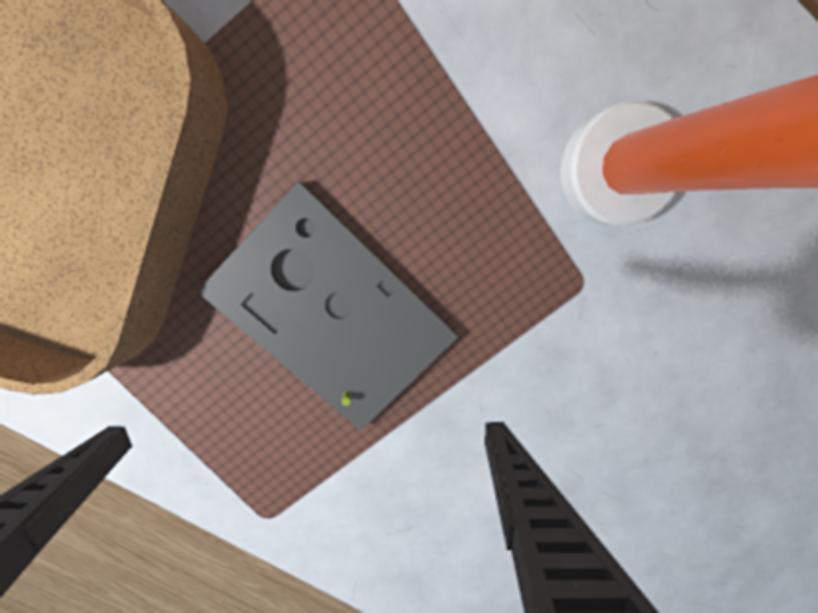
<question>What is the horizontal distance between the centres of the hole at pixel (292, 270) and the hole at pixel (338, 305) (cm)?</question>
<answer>Around 4.5 centimetres</answer>
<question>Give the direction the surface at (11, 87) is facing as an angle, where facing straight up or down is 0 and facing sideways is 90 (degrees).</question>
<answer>Around 0°</answer>
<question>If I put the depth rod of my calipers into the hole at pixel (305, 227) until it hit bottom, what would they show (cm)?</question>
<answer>Around 0.8 centimetres</answer>
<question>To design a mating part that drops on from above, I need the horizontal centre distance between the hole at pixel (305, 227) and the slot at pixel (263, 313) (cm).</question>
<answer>Around 7.6 centimetres</answer>
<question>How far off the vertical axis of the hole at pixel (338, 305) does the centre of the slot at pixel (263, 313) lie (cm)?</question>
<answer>Around 5.9 centimetres</answer>
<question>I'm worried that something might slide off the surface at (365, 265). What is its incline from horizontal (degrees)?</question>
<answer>Around 0°</answer>
